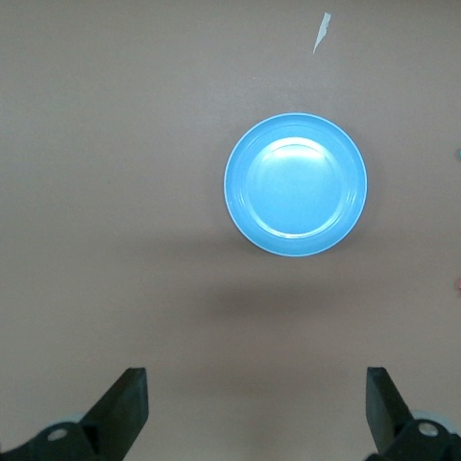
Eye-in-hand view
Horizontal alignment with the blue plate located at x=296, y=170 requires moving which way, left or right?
From what I can see, right.
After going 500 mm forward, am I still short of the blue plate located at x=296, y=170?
no
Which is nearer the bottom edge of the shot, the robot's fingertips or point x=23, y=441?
Point x=23, y=441 is closer to the bottom edge than the robot's fingertips.
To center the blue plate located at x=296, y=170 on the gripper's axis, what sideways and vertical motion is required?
Shift 31 mm to the right and 121 mm up.
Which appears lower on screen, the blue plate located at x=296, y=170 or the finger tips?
In the 2D image, the finger tips appear lower than the blue plate located at x=296, y=170.
